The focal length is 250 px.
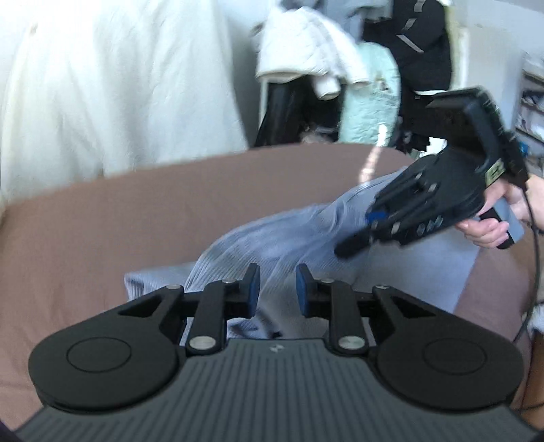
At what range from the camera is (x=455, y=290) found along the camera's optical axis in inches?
11.52

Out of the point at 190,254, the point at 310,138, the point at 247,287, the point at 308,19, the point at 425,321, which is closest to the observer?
the point at 425,321

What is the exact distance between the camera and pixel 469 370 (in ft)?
0.147

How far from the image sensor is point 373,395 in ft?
0.150

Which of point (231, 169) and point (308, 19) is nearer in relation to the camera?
point (231, 169)

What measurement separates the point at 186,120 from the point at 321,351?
77.2cm

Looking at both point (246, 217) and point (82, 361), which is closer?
point (82, 361)

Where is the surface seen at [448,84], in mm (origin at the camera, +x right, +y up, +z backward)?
(1085, 836, -1157)

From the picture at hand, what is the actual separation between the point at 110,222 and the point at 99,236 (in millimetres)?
35

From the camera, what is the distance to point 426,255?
34.7 centimetres

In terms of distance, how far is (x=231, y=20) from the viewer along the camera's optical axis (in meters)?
0.851

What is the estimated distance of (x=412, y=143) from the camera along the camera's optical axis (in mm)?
1764

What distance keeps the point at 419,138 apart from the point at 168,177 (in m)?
1.883

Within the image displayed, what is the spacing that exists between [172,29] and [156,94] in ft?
0.666

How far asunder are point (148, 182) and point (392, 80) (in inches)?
51.99

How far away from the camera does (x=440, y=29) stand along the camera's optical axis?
95.1 centimetres

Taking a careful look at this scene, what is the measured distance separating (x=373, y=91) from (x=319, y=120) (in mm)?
312

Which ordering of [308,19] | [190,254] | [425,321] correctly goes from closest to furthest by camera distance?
[425,321], [190,254], [308,19]

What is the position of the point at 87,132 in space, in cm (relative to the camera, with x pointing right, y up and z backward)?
(-50.1, 23.1, -53.0)

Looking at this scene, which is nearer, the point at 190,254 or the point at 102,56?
the point at 190,254

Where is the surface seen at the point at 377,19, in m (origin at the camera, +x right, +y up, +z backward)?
(0.531, 1.021, -0.936)

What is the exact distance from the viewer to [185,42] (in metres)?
0.590

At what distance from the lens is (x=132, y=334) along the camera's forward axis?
0.064 meters
